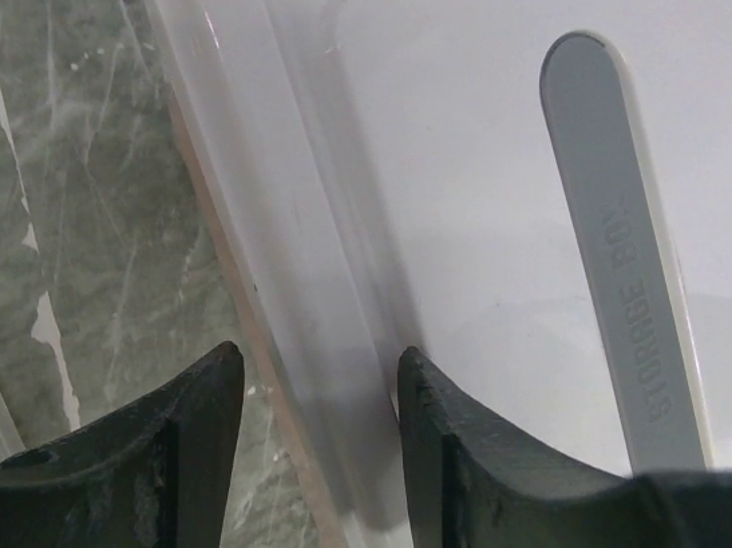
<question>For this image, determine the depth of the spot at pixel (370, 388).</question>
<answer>About 14.2 cm.</answer>
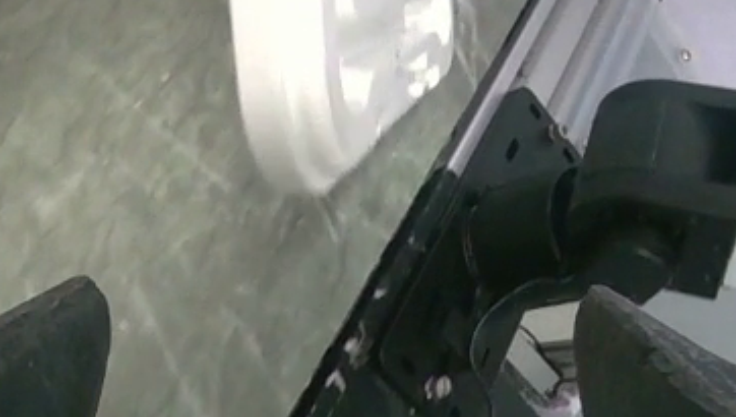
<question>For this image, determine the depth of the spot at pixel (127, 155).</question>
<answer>About 34.2 cm.</answer>
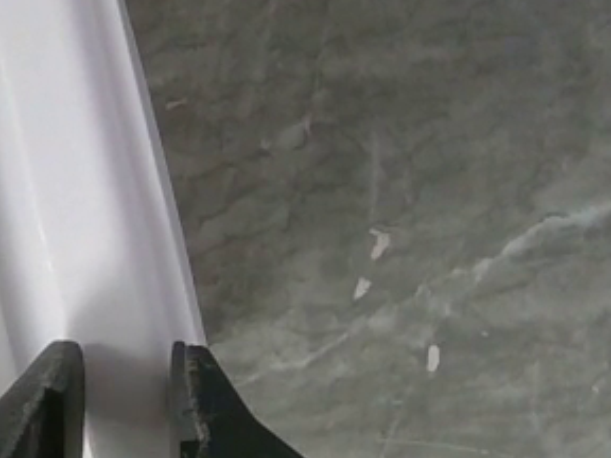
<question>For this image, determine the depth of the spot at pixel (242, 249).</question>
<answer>About 30.1 cm.</answer>
